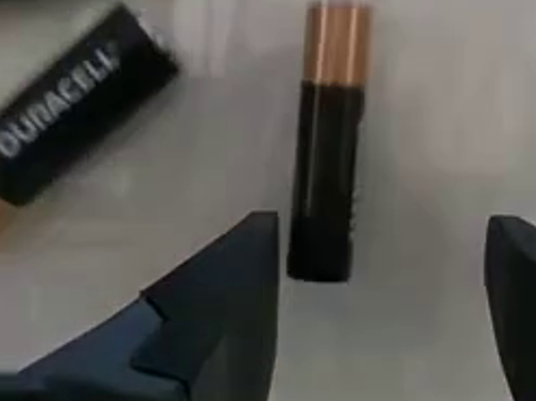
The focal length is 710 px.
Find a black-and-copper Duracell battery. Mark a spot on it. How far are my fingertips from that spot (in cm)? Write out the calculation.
Where the fingertips would meet: pixel (366, 251), depth ≈ 11.0 cm
Black-and-copper Duracell battery: pixel (341, 20), depth ≈ 10.9 cm
Ahead = object depth - fingertip depth = 10.9 - 11.0 = -0.1 cm
Right of the fingertips ≈ -0.4 cm
Down from the fingertips ≈ -3.6 cm
Total distance = √(ahead² + right² + down²) = √((-0.1)² + (-0.4)² + (-3.6)²) = 3.6 cm
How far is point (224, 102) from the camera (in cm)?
11.3
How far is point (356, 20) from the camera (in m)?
0.109
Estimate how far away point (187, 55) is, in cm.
11.3
